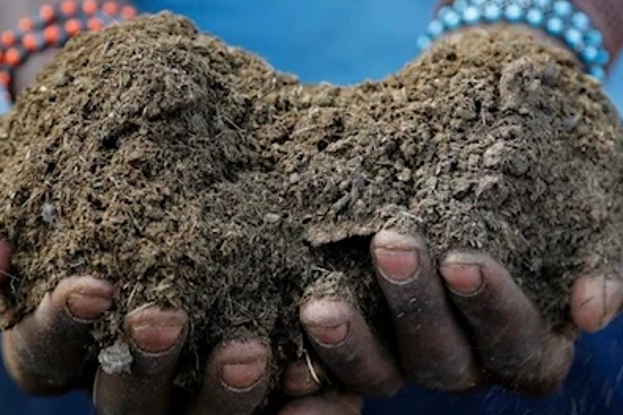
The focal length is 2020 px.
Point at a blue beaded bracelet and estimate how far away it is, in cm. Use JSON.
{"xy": [526, 14], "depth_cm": 77.5}
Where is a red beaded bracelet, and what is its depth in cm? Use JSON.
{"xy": [51, 33], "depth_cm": 77.7}
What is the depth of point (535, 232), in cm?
71.4
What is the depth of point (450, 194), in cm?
69.7
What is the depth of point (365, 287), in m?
0.695
